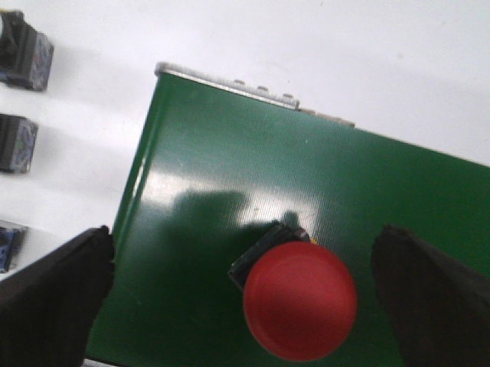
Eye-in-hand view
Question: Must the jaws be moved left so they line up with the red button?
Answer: no

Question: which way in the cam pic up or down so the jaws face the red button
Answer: Shift down.

